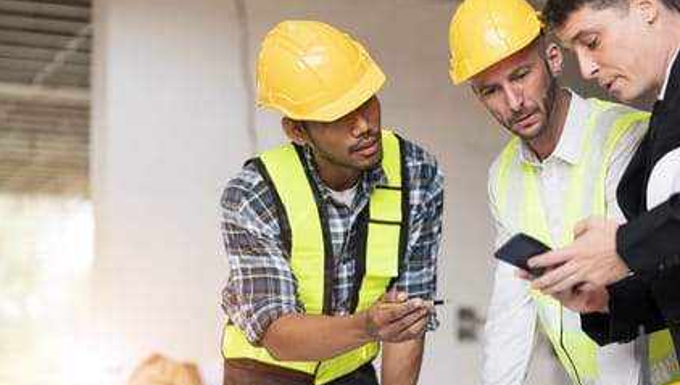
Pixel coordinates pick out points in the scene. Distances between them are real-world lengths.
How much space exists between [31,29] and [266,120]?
7.81 ft

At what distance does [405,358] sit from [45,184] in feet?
36.7

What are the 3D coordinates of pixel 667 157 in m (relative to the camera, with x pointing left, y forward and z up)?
(-0.42, 1.57, 0.05)

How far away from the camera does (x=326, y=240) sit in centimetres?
247

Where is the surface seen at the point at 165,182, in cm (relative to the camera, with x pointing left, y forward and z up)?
(80, 563, 4)

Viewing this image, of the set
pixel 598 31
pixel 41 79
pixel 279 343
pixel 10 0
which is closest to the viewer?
pixel 598 31

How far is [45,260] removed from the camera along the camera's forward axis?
1671cm

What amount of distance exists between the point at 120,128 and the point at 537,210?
347 cm

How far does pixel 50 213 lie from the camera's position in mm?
14272

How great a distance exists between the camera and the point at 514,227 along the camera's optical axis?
8.03 feet

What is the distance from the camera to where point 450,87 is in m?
6.29

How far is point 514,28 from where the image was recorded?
2386mm

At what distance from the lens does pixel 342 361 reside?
256cm

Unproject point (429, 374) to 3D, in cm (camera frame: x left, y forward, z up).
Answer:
(-44, 605, -90)

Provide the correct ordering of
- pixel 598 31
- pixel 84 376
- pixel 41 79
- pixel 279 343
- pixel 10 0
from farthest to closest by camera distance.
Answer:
pixel 41 79 > pixel 10 0 > pixel 84 376 > pixel 279 343 > pixel 598 31

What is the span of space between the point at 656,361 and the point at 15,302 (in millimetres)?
17021

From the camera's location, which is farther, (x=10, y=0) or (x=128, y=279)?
(x=10, y=0)

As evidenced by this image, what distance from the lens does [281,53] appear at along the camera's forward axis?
2.43 metres

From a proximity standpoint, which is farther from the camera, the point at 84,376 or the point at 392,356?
the point at 84,376

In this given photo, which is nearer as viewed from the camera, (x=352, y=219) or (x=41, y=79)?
(x=352, y=219)

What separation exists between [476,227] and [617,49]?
178 inches

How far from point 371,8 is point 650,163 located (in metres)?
4.58

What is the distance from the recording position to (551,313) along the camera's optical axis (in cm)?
235
